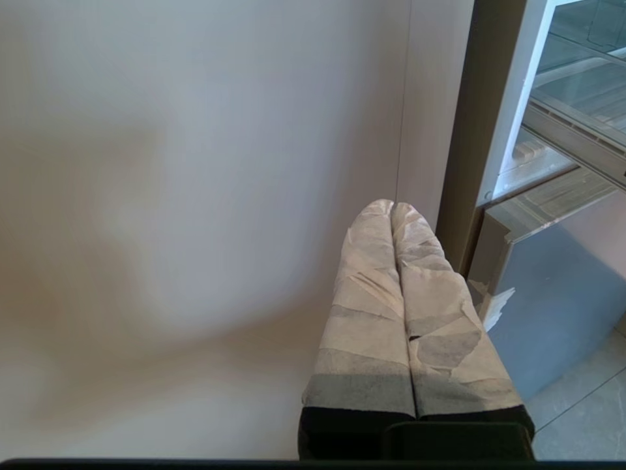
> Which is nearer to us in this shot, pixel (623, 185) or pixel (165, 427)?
pixel (623, 185)
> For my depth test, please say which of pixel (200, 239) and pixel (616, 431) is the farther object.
pixel (616, 431)
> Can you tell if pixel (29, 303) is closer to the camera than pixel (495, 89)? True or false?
true
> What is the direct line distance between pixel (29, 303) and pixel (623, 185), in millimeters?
517 mm
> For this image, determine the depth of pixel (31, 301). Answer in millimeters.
310 mm
